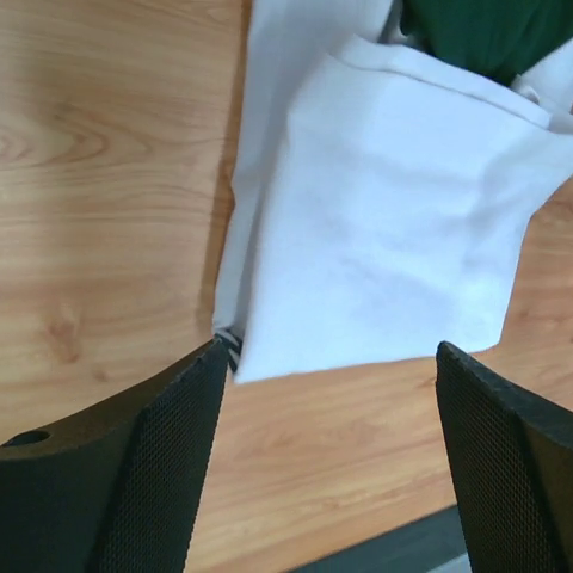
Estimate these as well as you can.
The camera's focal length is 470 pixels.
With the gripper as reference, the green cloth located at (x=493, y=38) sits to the right.
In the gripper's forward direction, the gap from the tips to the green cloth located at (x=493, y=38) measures 164 millimetres.
